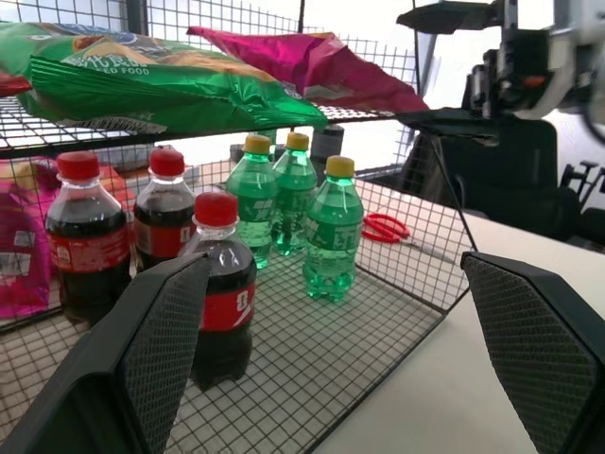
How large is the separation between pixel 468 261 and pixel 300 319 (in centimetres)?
30.2

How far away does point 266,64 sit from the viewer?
0.28 m

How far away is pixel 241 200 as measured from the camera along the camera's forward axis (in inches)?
15.77

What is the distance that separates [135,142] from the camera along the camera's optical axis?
175mm

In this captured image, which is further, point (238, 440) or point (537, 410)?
point (238, 440)

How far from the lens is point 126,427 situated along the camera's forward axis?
6.1cm

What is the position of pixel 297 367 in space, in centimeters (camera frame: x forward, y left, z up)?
(32.6, 0.2, -12.1)

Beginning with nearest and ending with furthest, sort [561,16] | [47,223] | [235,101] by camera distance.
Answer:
[235,101], [561,16], [47,223]

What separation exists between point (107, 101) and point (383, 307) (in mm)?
350

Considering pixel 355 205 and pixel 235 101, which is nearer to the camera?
pixel 235 101

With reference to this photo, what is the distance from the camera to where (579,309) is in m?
0.07

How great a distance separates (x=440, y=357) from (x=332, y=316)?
0.11 meters

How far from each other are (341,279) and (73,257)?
0.25 metres

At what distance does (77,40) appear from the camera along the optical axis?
0.17m

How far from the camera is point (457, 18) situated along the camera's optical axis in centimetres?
27.6

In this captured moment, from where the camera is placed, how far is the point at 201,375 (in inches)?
11.19

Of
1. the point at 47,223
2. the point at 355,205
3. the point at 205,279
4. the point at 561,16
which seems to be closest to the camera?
the point at 205,279

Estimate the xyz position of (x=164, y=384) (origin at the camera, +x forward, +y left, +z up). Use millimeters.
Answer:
(71, 26, -30)

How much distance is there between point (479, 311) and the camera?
0.10 m

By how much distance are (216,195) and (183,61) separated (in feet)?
0.32

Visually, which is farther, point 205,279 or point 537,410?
point 205,279

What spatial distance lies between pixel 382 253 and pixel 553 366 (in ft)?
1.56

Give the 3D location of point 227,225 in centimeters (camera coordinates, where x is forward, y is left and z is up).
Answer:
(25.3, 4.9, 0.3)
